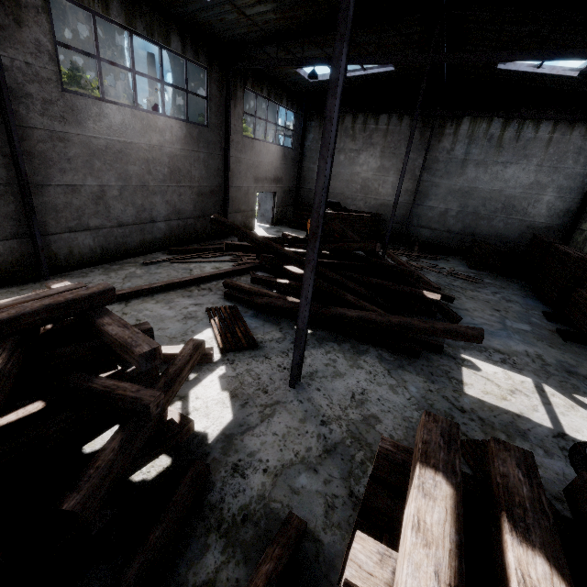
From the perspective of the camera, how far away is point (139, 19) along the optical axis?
29.0 feet

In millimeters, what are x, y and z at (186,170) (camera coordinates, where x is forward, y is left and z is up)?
(11875, 4323, 4991)

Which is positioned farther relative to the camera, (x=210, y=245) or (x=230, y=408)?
(x=210, y=245)

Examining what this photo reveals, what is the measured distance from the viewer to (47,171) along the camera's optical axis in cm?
779

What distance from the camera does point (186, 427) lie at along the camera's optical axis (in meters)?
4.05

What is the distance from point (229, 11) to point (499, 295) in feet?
45.4

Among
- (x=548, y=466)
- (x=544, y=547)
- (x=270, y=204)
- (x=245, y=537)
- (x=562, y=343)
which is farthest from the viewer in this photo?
(x=270, y=204)

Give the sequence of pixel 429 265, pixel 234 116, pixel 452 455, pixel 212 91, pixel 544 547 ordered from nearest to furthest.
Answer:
pixel 544 547 → pixel 452 455 → pixel 212 91 → pixel 234 116 → pixel 429 265

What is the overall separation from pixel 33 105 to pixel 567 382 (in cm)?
1406

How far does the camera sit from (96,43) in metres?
8.07

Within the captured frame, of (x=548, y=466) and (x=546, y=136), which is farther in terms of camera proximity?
(x=546, y=136)

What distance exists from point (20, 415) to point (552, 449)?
7.64m

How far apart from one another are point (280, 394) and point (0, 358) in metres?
3.64

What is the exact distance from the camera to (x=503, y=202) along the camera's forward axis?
1611cm

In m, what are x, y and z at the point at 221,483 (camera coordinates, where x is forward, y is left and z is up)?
(3.60, 0.88, -2.33)

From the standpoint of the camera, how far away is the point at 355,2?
3.38 m

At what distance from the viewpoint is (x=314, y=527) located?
327 cm

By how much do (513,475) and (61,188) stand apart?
35.6 ft

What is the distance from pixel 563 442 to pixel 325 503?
14.0ft

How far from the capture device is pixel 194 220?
1302cm

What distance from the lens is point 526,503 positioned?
5.49 ft

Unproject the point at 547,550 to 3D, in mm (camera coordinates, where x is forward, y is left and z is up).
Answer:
(1459, -1261, -1279)
